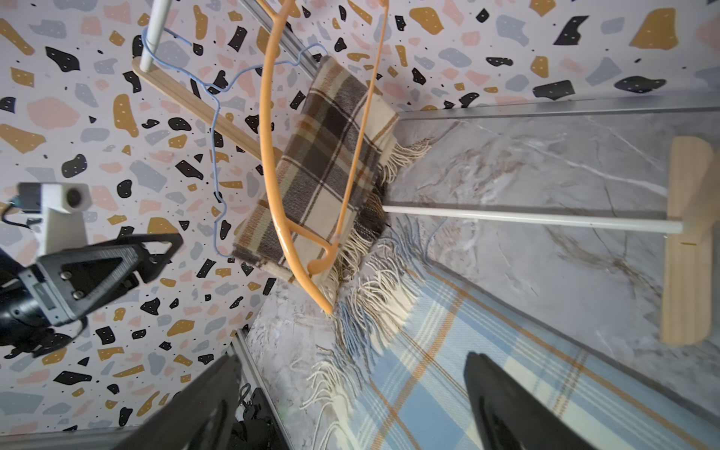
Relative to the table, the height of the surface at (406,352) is 0.015 metres.
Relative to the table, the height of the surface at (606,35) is 0.080 metres.
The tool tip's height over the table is 0.322 metres.
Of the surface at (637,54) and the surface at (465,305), the surface at (637,54) is higher.
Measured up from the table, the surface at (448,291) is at 0.017 metres.
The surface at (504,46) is 0.100 metres above the table.
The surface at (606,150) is 0.000 metres above the table.
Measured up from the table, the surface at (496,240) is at 0.000 metres.
